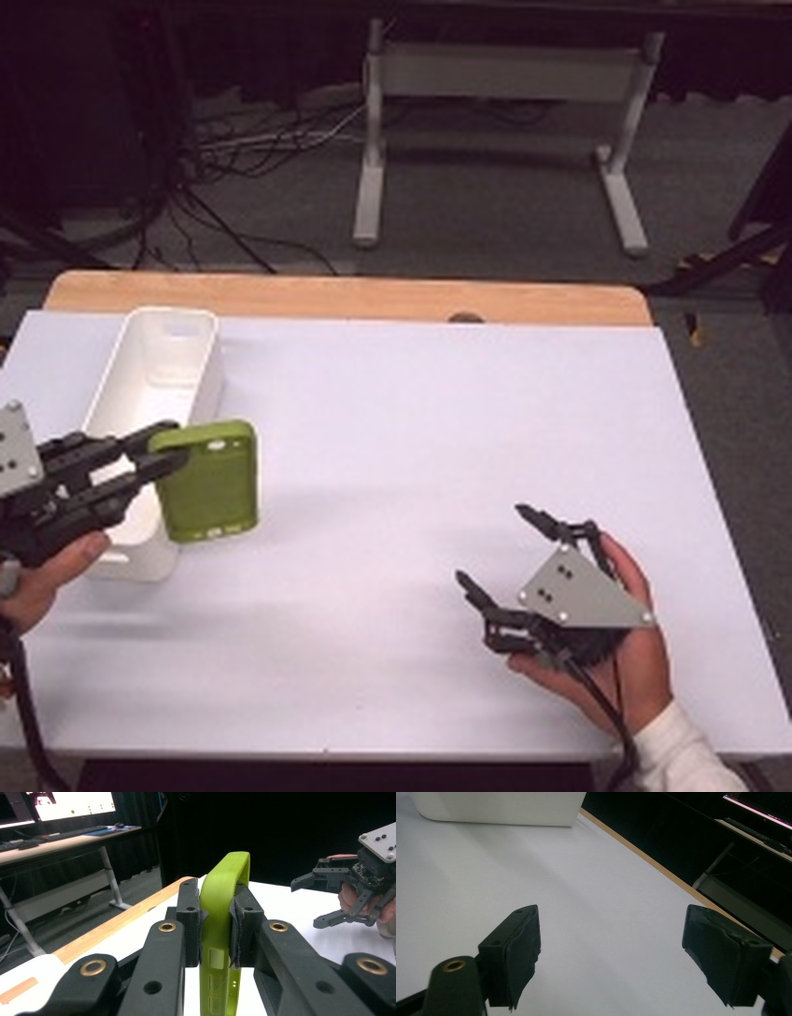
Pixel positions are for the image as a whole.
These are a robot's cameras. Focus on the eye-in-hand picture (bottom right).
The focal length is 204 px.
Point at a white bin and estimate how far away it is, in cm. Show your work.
Pixel: (496, 808)
Edges: (416, 809), (579, 809)
Apparent span = 579 − 416 = 163 px
Actual span ≈ 25.3 cm
Depth = focal length × actual span / apparent span = 204 × 25.3 / 163 = 31.7 cm
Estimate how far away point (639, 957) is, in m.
0.228
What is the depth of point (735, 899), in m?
1.553
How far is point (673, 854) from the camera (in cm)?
185.8
